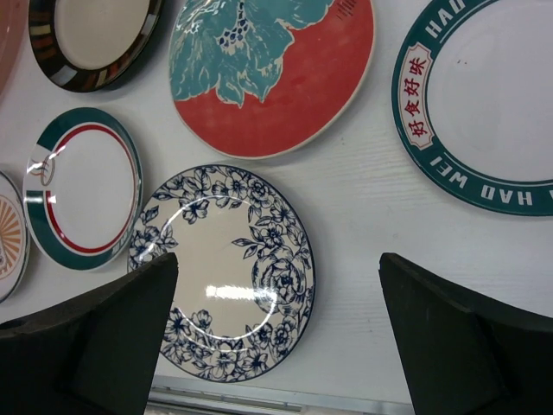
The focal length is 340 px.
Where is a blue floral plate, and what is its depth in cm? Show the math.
Location: (240, 313)
Opposite edges: (186, 170), (264, 373)
Size in the image = √((264 − 186)² + (373 − 170)²) = 217 px
Physical size ≈ 21.2 cm
Distance = focal length × physical size / size in the image = 340 × 21.2 / 217 = 33.2 cm
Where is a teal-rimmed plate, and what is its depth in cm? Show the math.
Location: (83, 177)
Opposite edges: (82, 108), (82, 269)
Size in the image = 269 − 108 = 161 px
Physical size ≈ 19.4 cm
Distance = focal length × physical size / size in the image = 340 × 19.4 / 161 = 41.0 cm
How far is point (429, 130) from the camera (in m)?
0.278
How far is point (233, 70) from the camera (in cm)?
34.5
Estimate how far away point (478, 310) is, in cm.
8.2
